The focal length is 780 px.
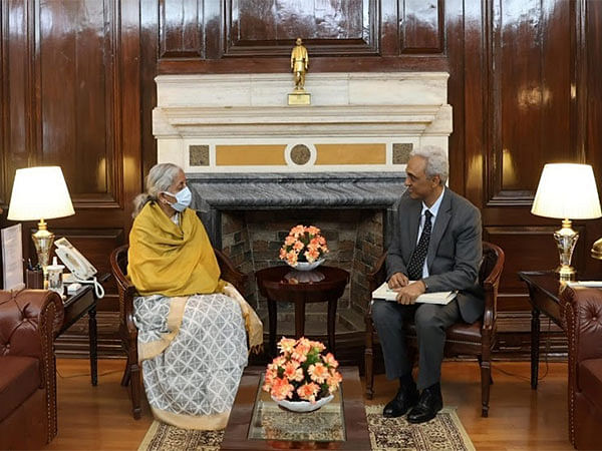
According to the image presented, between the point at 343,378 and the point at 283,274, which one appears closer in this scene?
the point at 343,378

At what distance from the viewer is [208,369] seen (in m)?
4.00

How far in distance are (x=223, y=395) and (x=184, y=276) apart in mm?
683

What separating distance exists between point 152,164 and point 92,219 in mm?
551

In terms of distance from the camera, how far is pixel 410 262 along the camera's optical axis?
4.38 meters

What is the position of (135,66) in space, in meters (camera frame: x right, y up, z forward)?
(-1.07, 1.03, 5.10)

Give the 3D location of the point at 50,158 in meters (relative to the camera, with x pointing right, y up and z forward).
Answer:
(-1.66, 0.44, 5.21)

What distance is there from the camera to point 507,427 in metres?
4.02

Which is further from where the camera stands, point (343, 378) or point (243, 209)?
point (243, 209)

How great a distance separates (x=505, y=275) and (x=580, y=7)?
1768mm

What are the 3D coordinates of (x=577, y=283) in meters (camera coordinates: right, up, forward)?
(1.46, -0.31, 4.14)

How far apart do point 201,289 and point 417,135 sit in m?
1.74

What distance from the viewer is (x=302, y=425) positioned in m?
2.93

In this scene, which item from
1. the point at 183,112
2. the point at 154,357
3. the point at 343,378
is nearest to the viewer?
the point at 343,378

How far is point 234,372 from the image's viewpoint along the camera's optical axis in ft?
13.2

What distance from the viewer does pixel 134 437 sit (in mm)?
3902

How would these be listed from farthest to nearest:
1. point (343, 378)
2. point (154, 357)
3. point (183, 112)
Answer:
point (183, 112), point (154, 357), point (343, 378)

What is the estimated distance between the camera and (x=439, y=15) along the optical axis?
16.4 feet

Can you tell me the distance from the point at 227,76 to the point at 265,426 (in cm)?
268

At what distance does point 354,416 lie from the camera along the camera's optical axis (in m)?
3.01

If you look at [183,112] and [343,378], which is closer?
[343,378]

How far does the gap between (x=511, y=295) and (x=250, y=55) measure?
2.31m

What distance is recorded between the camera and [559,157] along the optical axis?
507 centimetres
